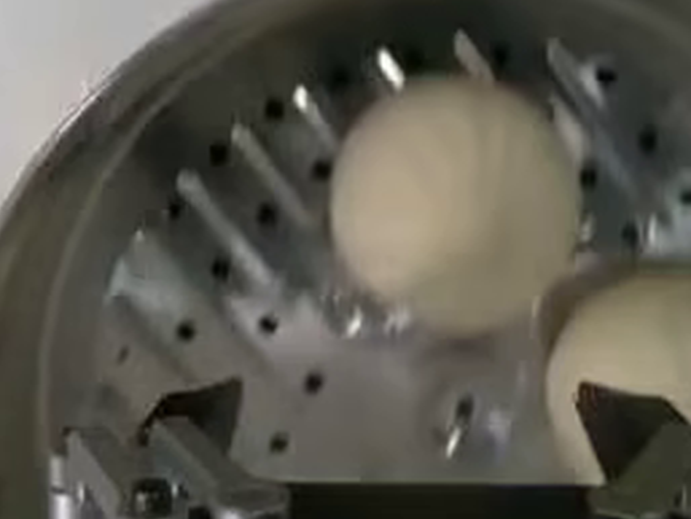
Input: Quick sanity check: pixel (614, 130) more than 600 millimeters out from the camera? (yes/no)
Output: No
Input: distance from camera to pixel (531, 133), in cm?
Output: 25.3 centimeters
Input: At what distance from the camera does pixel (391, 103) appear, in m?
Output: 0.262 meters
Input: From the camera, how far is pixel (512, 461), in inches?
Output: 12.4 inches
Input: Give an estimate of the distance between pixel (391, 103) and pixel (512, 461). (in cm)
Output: 13.6 centimeters
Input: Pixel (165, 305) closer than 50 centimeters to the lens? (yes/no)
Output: Yes
